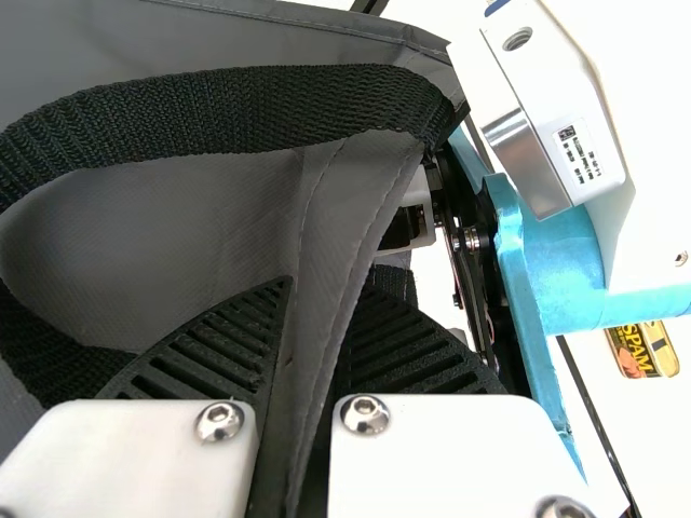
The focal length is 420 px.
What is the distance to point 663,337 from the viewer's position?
0.550 metres

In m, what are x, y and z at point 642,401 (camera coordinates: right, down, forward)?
(0.407, 0.205, 0.570)

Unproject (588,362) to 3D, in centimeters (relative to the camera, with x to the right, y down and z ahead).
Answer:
(31.6, 14.3, 54.2)

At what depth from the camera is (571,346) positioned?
534 mm

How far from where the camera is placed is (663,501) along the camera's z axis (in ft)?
1.726

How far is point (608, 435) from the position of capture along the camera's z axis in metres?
0.517

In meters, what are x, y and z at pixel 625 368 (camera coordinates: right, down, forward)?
(0.374, 0.155, 0.556)

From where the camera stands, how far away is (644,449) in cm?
54.1

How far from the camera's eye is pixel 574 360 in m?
0.529

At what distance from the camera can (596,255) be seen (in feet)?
0.480

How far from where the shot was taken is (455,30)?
0.510 meters

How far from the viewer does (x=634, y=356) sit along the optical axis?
1.783ft
